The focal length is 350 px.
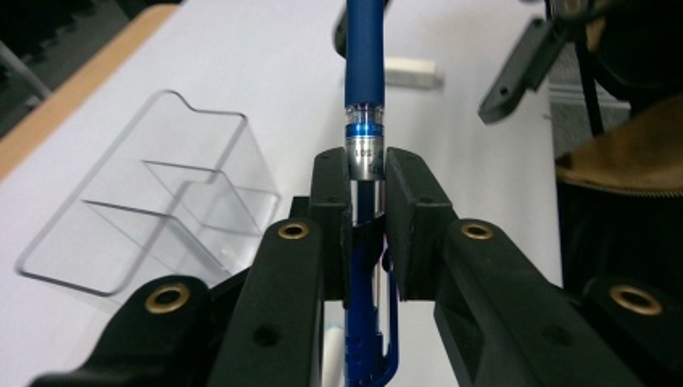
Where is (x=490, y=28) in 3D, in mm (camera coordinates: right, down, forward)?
(166, -184, 387)

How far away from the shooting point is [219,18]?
490 millimetres

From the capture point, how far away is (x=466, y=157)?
0.290 m

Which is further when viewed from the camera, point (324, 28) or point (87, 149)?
point (324, 28)

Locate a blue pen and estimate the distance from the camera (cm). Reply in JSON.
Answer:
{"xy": [366, 73], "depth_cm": 10.9}

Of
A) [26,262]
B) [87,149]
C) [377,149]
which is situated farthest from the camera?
[87,149]

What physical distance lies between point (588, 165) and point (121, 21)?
258.6cm

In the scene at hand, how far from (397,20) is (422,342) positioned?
368mm

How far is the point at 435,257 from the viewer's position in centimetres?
8.1

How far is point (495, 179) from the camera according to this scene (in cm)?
27.4

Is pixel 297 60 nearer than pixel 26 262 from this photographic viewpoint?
No

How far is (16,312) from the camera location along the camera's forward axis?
0.264 metres

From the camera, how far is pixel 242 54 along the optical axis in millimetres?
428

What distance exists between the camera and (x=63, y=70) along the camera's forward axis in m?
1.863

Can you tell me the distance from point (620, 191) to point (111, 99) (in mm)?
524

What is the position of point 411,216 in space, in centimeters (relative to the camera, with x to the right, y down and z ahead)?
(1.6, 0.5, 7.9)

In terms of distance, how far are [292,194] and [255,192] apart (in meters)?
0.049

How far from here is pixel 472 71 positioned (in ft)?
1.147
